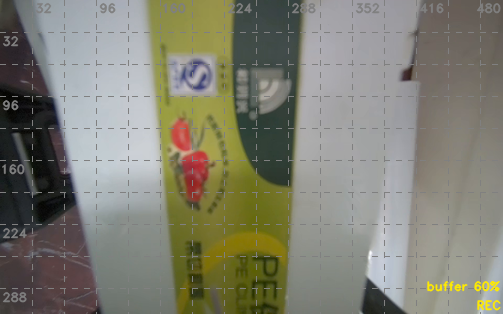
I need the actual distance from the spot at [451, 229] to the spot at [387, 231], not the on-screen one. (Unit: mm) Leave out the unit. 40
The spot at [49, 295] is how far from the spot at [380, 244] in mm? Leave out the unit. 358
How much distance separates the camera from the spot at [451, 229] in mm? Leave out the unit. 109
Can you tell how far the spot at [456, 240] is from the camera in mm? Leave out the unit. 106
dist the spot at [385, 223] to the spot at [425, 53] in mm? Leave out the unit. 133
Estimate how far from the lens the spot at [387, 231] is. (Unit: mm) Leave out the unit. 108
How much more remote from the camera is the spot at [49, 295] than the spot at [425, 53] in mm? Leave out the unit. 74
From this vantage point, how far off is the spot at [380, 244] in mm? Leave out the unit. 110
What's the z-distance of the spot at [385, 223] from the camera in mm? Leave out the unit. 108
